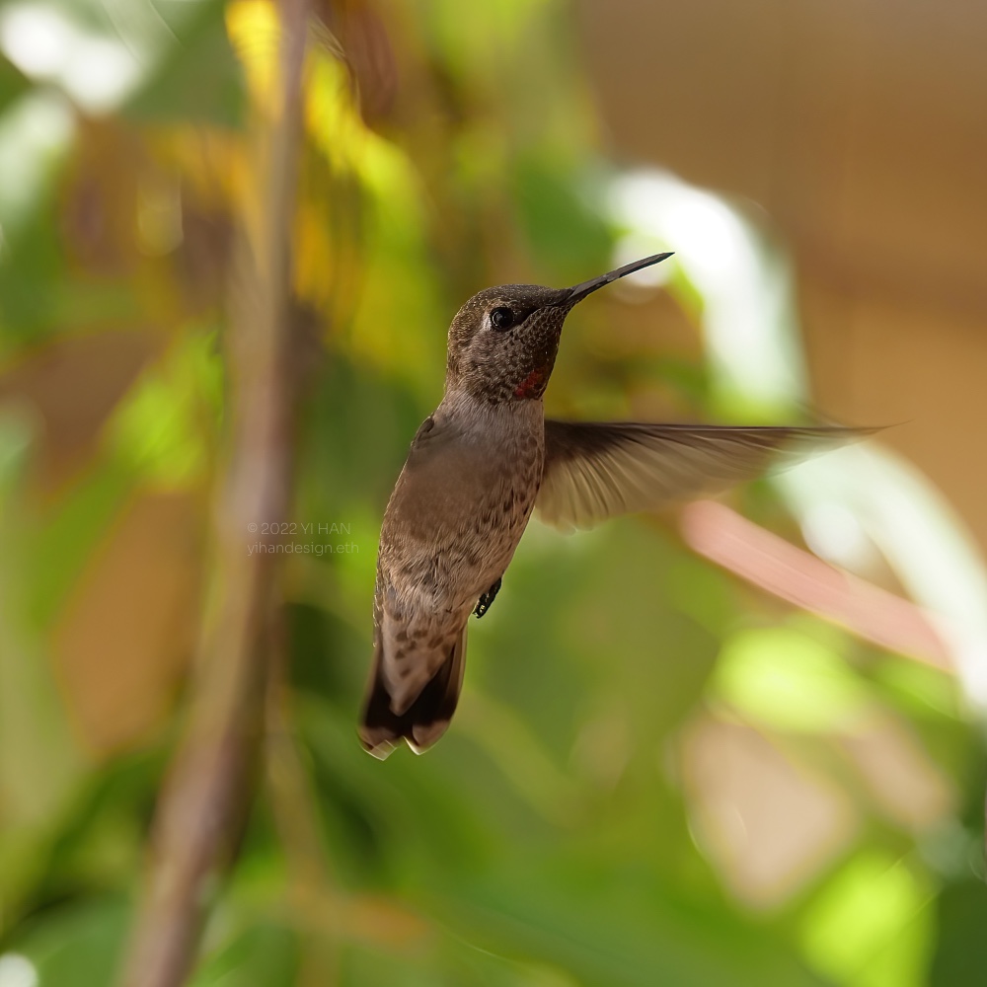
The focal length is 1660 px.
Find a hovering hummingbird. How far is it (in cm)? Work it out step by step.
Location: (509, 483)
Opposite edges: (359, 731), (667, 254)
Size in pixels = √((667 - 359)² + (731 - 254)²) = 568 px
True size ≈ 9.7 cm
Depth = focal length × true size / size in pixels = 1660 × 9.7 / 568 = 28.3 cm
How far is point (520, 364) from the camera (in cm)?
26.7
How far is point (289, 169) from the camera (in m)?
0.371
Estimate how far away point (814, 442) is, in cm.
29.2
